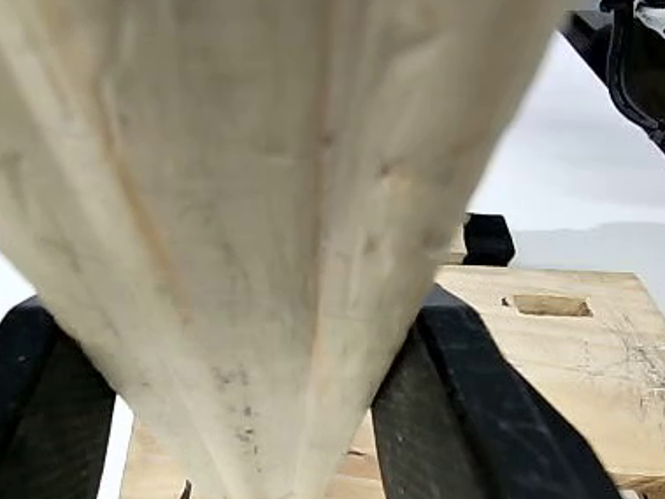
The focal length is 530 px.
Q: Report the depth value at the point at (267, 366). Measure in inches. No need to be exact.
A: ~3 inches
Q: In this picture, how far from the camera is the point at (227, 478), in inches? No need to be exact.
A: ~4 inches
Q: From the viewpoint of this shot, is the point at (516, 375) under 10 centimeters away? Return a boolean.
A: true
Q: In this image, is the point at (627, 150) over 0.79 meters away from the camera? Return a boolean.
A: false
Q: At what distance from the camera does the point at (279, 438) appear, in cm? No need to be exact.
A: ~9 centimeters
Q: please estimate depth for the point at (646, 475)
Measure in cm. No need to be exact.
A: ~20 centimeters
